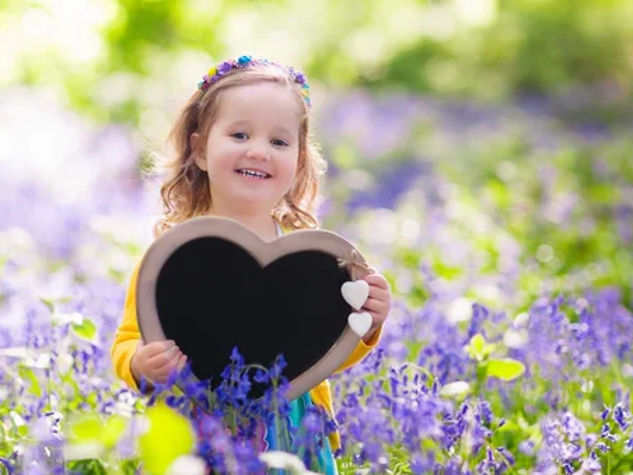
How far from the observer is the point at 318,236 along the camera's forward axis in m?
2.13

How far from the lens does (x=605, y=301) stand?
3.89 meters

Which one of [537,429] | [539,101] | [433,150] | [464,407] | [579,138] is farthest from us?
[539,101]

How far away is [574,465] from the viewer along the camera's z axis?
2.67 m

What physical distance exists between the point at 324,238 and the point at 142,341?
47cm

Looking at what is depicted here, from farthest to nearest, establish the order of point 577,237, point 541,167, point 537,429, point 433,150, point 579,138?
point 579,138 → point 433,150 → point 541,167 → point 577,237 → point 537,429

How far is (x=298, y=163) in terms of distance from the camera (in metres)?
2.62

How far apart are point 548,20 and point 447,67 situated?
2.34 meters

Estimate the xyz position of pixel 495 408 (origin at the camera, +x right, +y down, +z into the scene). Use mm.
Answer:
(563, 539, 2993)

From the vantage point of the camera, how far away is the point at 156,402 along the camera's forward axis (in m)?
2.00

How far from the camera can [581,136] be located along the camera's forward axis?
11.3 metres

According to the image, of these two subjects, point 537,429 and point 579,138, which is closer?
point 537,429

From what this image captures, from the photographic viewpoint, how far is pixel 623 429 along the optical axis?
2.62 m

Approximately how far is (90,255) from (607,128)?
31.6 ft

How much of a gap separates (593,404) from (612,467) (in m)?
0.52

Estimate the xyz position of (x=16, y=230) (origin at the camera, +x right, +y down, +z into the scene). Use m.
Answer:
(-1.65, -0.04, 5.19)

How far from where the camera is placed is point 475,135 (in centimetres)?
1082

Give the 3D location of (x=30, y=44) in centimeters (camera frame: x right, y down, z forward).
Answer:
(-318, -215, 1045)

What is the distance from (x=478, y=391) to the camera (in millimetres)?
2844

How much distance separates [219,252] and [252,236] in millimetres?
84

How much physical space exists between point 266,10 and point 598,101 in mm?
6020

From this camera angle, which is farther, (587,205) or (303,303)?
(587,205)

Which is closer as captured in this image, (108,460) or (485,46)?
(108,460)
